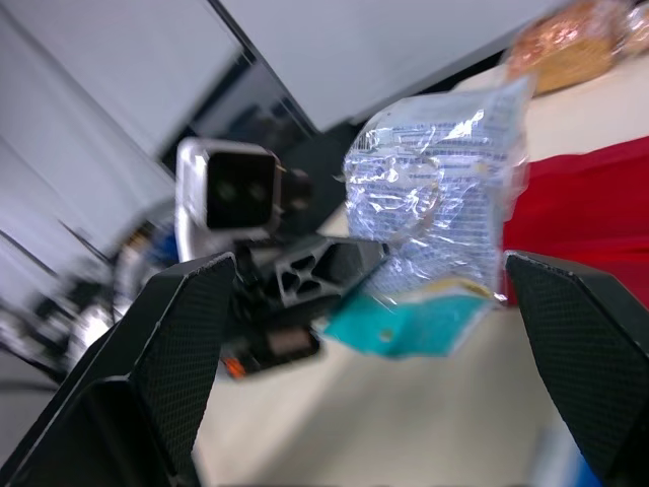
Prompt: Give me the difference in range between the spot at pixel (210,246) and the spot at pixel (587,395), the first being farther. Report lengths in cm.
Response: 12.2 centimetres.

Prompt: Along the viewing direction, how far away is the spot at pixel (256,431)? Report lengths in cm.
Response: The camera is 38.6 centimetres from the spot at pixel (256,431).

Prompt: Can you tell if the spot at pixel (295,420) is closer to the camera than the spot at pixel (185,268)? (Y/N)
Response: N

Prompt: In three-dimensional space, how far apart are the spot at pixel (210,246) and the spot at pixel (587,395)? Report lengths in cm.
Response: roughly 16.2 centimetres

